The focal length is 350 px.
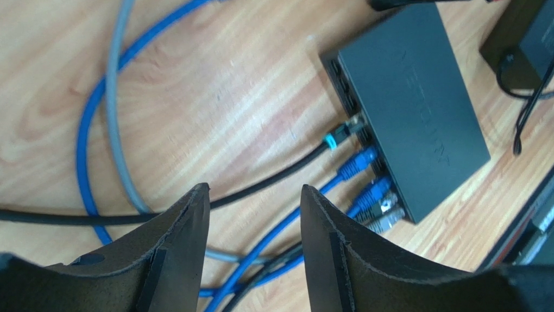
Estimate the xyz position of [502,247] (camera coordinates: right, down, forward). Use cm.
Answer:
(24.2, 9.8, 39.2)

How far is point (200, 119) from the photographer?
23.7cm

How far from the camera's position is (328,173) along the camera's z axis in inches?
11.24

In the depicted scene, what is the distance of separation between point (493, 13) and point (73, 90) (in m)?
0.367

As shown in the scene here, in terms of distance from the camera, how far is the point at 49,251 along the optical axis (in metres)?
0.208

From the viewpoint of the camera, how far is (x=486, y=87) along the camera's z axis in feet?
1.148

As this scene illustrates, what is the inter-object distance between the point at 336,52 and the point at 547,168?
312 millimetres

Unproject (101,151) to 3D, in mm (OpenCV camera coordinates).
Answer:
(-110, -3, 214)

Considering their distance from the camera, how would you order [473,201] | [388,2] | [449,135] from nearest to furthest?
1. [388,2]
2. [449,135]
3. [473,201]

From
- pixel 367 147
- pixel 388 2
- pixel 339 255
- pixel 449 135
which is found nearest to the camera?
pixel 339 255

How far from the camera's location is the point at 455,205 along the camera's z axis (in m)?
0.351

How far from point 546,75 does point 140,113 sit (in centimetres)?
34.6

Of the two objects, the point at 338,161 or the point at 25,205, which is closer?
the point at 25,205

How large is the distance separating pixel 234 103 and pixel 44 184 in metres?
0.130

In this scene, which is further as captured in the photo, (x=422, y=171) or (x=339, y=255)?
(x=422, y=171)

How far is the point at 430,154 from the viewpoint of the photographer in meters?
0.294

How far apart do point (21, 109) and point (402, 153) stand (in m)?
0.262

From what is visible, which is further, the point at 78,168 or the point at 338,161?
the point at 338,161

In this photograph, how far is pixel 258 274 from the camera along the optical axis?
26.4 cm

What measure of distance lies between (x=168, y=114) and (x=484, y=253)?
349 mm

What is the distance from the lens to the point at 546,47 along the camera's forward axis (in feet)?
1.054

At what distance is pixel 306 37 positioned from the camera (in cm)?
26.3

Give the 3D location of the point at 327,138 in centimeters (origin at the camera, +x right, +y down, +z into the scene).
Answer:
(3.6, -1.3, 26.0)
